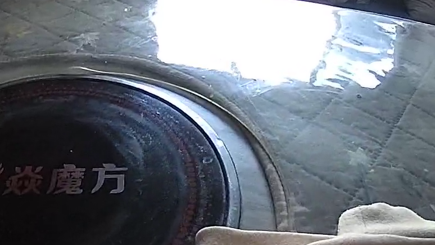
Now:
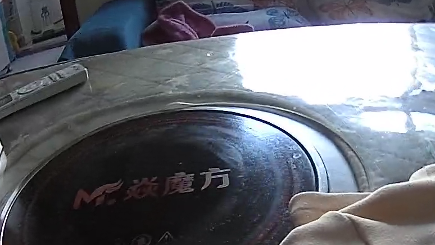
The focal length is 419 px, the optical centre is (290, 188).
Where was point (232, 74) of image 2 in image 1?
[148, 40]
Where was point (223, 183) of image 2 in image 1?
[118, 187]
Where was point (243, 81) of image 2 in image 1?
[158, 51]
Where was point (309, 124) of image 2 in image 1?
[227, 120]
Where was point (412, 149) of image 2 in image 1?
[341, 172]
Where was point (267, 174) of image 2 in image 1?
[170, 182]
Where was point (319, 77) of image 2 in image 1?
[244, 59]
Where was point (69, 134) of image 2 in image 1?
out of view
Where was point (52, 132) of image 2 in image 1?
out of view
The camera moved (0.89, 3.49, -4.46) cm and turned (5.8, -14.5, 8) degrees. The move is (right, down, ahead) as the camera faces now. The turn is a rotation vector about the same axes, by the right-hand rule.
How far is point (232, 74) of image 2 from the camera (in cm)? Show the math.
Same point in image 1: (148, 40)
Lens distortion: too large to triangulate
Estimated depth ≈ 42.1 cm
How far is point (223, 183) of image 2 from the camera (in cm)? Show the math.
Same point in image 1: (118, 187)
Lens distortion: too large to triangulate
Estimated depth ≈ 27.5 cm
